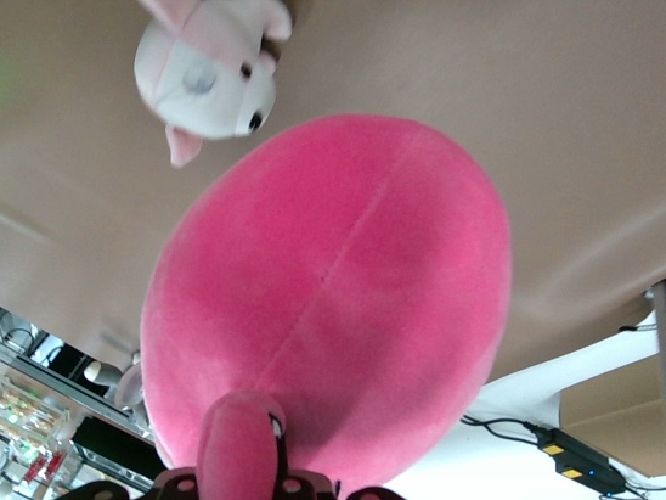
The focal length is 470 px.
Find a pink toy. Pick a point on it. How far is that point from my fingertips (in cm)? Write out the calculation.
Where the fingertips would meet: at (250, 471), depth ~ 16.4 cm
Pink toy: at (327, 301), depth ~ 15.5 cm
Forward = object depth - fingertip depth = 15.5 - 16.4 = -0.9 cm
Right of the fingertips ~ 2.6 cm
Down from the fingertips ~ -6.0 cm
Straight-line distance = sqrt(forward**2 + right**2 + down**2) = sqrt((-0.9)**2 + 2.6**2 + (-6.0)**2) = 6.6 cm
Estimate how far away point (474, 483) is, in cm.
110.0
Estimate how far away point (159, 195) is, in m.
0.70
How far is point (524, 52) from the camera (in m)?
0.40
